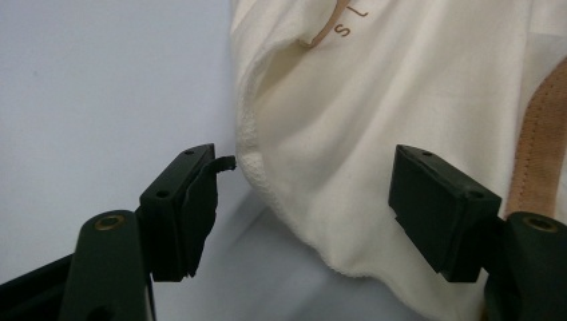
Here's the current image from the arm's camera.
Query: Note to self: check how much farther the surface at (234,182) is from the camera than the surface at (230,162).
a. 24 mm b. 74 mm c. 42 mm
Result: a
Query: i need the depth for the surface at (421,145)
a. 102 mm b. 51 mm
Result: a
Query: Is the surface at (380,248) nearer to the point the photo was taken from than the surface at (135,296)?
a. Yes b. No
Result: b
Query: What's the distance from my viewpoint to the cream hem at (401,100)?
a. 55 mm b. 109 mm c. 216 mm
Result: b
Query: Roughly how far is the cream hem at (401,100) from the surface at (380,248) in the actual scene?
a. 436 mm b. 219 mm c. 55 mm d. 110 mm
Result: c
Query: what is distance of the surface at (163,294) to the camera
a. 106 mm b. 211 mm
Result: a
Query: Say how far the surface at (163,294) is from the surface at (234,182).
a. 29 mm b. 49 mm c. 17 mm
Result: b
